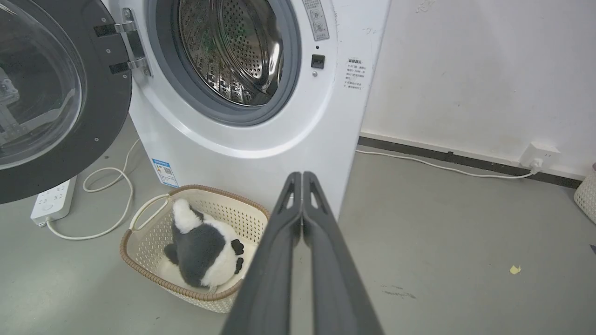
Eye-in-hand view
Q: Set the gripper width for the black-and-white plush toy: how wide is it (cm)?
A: 19.5 centimetres
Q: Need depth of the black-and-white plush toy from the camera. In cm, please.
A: 50.2 centimetres
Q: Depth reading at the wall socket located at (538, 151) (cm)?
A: 80.8 centimetres
